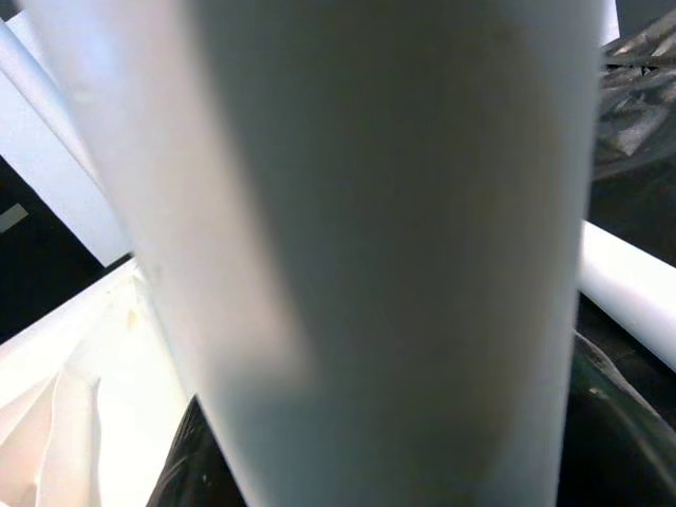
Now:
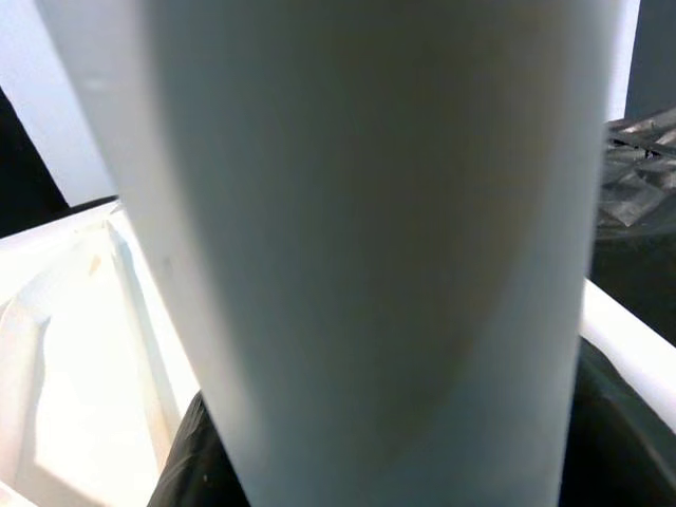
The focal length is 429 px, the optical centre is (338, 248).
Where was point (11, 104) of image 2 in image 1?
out of view
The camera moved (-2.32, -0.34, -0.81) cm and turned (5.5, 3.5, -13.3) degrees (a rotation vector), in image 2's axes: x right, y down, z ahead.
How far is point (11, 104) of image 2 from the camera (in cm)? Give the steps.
In image 1: out of view, so can't triangulate
Depth by eye ≈ 46.2 cm
